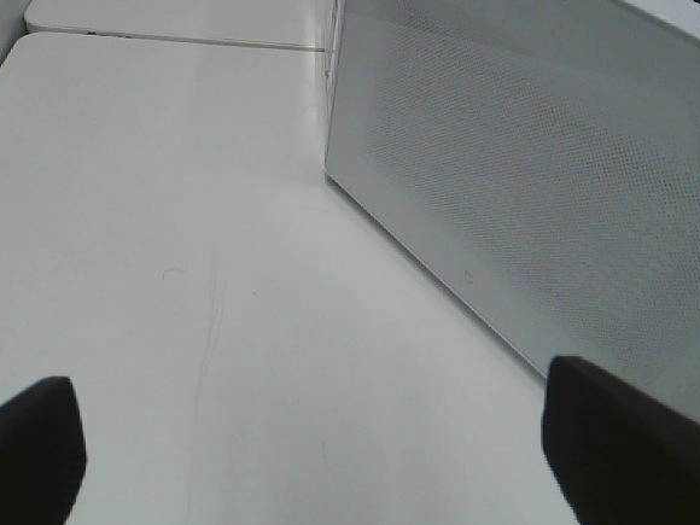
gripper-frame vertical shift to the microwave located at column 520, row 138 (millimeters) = 17 up
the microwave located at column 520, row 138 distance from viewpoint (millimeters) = 349
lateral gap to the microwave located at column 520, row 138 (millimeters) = 123 to the right
